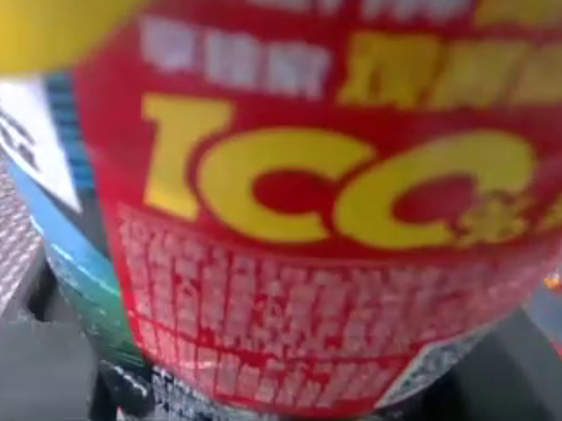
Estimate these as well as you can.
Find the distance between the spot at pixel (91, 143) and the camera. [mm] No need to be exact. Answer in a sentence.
It's 41 mm away.
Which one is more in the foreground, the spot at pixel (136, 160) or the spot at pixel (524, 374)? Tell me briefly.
The spot at pixel (136, 160), I think.
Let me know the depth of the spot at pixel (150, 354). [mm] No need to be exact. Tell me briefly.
Estimated at 63 mm.
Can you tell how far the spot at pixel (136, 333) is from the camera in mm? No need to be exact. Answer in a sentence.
That's 60 mm.
